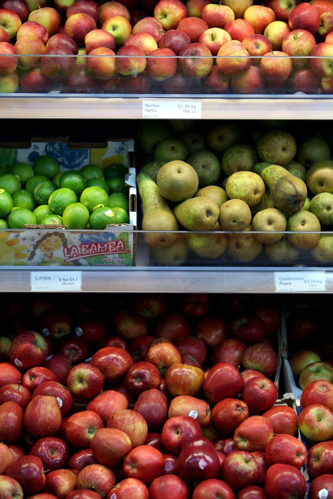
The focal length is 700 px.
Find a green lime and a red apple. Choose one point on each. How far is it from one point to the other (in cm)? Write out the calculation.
Green lime: at (61, 200), depth ≈ 135.2 cm
Red apple: at (198, 460), depth ≈ 112.2 cm
Offset in the image plane ≈ 50.1 cm
Depth offset = 135.2 − 112.2 = 23.0 cm
Straight-line distance = √(offset in the image plane² + depth offset²) = √(50.1² + 23.0²) = 55.1 cm
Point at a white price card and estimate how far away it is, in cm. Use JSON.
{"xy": [172, 109], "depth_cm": 125.4}
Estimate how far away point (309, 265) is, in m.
1.287
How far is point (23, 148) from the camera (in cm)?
154.1
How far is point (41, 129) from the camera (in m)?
1.568
